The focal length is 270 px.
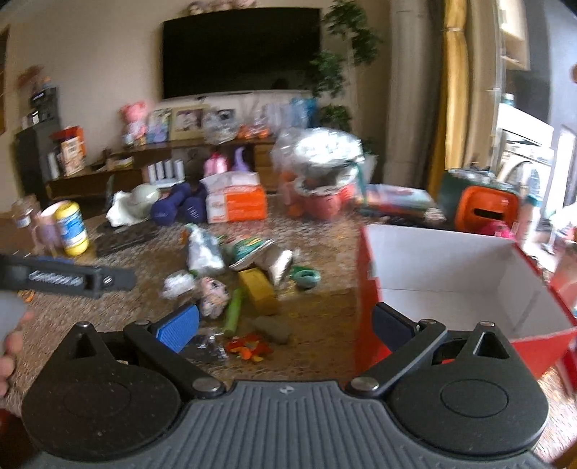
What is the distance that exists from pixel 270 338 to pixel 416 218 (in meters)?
0.489

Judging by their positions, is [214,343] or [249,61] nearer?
[214,343]

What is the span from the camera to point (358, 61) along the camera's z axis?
4.915ft

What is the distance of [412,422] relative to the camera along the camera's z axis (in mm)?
41

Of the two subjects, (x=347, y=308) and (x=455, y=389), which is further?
(x=347, y=308)

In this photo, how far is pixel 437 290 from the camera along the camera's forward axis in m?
0.391

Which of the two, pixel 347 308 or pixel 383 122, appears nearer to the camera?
pixel 347 308

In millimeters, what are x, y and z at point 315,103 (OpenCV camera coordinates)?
(218, -980, 1756)

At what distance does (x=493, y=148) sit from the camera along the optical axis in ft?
3.911

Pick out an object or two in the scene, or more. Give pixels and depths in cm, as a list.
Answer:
- yellow block (258,290): 36.1 cm
- red box (458,285): 38.0 cm
- table (317,307): 37.8 cm

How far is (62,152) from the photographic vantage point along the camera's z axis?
1.673 metres

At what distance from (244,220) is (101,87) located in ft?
7.472

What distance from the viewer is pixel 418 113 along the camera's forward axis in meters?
1.429

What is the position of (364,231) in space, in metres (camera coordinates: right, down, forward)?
(0.106, -0.012, 0.350)

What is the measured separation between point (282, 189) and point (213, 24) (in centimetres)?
174.7

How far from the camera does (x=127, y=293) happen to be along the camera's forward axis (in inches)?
15.18

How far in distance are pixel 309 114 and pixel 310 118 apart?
0.027 m

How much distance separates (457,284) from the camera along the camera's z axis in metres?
0.380
